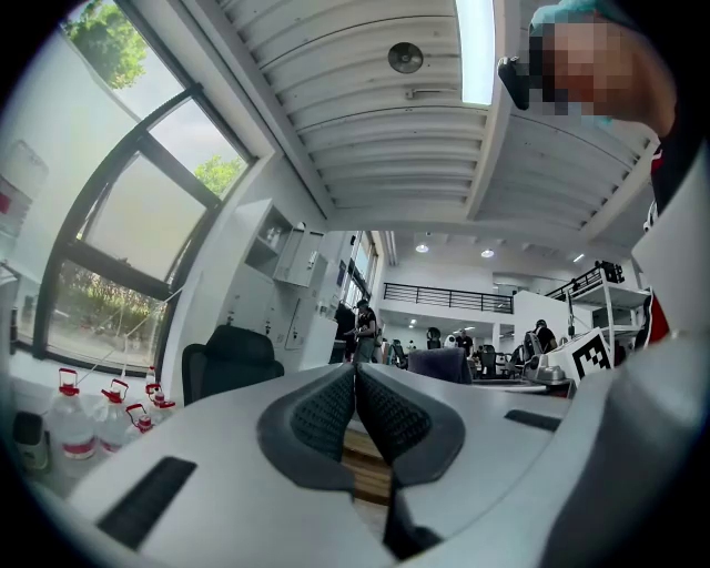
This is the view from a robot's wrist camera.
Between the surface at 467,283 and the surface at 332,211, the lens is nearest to the surface at 332,211.
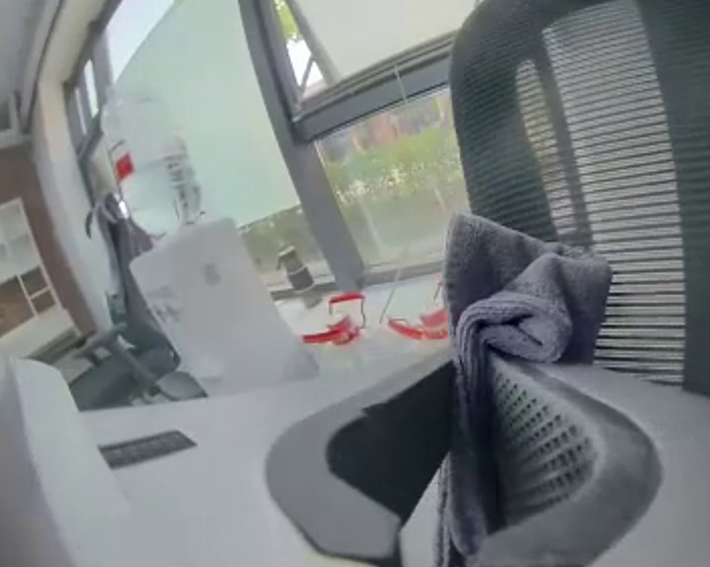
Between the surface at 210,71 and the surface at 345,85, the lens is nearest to the surface at 345,85.
